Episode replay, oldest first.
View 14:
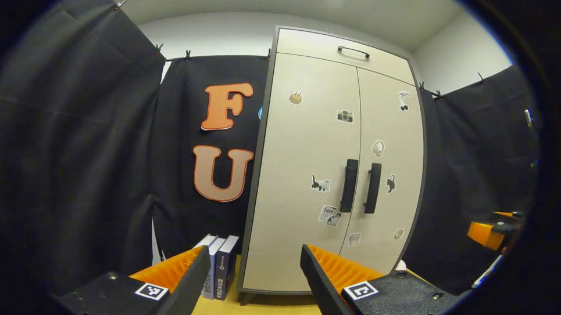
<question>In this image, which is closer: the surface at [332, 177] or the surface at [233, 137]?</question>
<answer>the surface at [332, 177]</answer>
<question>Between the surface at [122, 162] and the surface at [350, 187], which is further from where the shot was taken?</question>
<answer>the surface at [122, 162]</answer>
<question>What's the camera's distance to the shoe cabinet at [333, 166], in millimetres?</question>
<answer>459 mm</answer>
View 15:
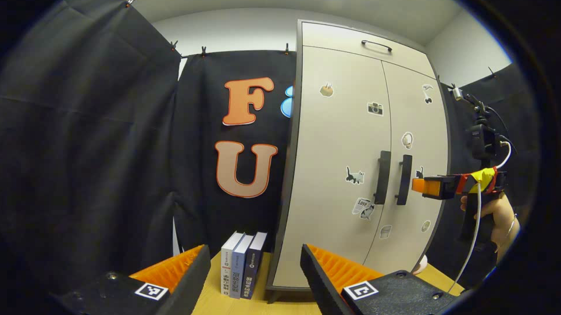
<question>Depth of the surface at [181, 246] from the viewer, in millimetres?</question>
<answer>972 mm</answer>
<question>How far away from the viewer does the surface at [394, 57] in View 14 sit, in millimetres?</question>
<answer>518 mm</answer>
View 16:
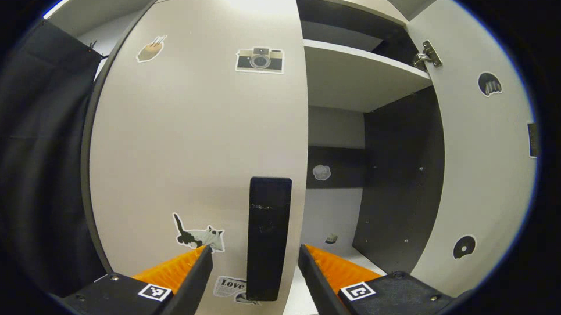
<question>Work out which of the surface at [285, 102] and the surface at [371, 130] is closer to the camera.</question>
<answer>the surface at [285, 102]</answer>
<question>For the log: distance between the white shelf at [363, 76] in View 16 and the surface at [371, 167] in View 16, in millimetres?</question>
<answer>302 mm</answer>
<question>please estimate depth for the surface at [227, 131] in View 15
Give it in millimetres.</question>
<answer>991 mm</answer>
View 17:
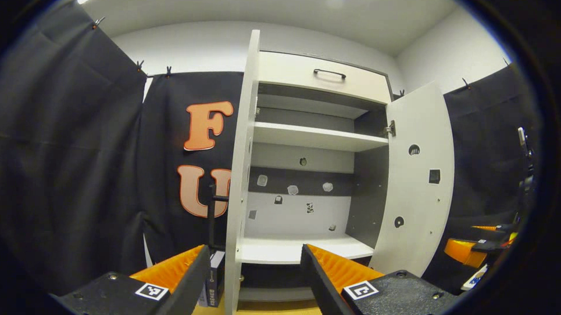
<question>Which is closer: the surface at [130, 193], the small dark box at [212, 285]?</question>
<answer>the small dark box at [212, 285]</answer>
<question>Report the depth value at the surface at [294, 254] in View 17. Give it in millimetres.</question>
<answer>538 mm</answer>
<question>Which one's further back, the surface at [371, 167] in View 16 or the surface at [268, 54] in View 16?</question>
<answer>the surface at [371, 167] in View 16</answer>
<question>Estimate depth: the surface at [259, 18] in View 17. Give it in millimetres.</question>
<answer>1216 mm</answer>
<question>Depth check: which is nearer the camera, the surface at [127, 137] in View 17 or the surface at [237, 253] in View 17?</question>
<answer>the surface at [237, 253] in View 17</answer>
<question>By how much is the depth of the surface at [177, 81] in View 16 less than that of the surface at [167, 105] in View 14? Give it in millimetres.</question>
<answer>802 mm</answer>
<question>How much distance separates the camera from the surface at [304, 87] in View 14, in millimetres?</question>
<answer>473 mm</answer>
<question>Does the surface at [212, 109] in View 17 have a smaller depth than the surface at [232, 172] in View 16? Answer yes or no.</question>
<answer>no</answer>
